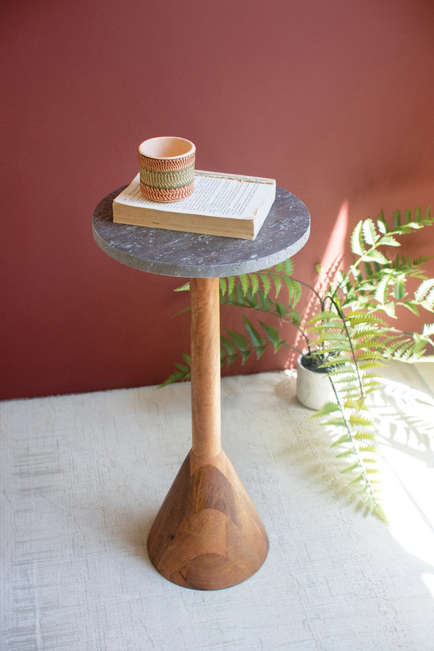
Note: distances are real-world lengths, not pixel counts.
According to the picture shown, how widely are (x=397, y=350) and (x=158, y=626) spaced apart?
135 centimetres

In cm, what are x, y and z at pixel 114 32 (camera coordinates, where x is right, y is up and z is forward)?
(-27, 77, 161)

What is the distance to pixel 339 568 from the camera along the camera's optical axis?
5.11 ft

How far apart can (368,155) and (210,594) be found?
1.33 meters

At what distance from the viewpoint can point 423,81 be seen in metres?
1.82

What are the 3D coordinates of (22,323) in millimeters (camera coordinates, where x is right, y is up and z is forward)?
(-630, 6, 1996)

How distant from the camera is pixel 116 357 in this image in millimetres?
2121

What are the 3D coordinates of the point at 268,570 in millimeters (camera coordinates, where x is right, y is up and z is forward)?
(129, -618, 1554)

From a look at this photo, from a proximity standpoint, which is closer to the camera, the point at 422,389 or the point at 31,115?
the point at 31,115

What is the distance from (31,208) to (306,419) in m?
1.09

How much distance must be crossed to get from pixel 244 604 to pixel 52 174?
126 cm

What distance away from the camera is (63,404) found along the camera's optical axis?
83.0 inches

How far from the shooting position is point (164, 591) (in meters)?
1.50

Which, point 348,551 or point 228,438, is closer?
point 348,551

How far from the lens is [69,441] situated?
1.95 m

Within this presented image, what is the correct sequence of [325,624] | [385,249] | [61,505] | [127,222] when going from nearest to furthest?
1. [127,222]
2. [325,624]
3. [61,505]
4. [385,249]

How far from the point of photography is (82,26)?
62.7 inches

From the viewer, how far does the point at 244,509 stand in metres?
1.51

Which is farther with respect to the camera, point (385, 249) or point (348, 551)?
point (385, 249)

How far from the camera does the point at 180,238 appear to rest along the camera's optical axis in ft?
3.75

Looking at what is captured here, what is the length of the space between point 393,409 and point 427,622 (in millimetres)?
752

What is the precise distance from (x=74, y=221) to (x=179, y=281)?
0.38 meters

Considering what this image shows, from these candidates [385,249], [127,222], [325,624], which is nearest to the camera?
[127,222]
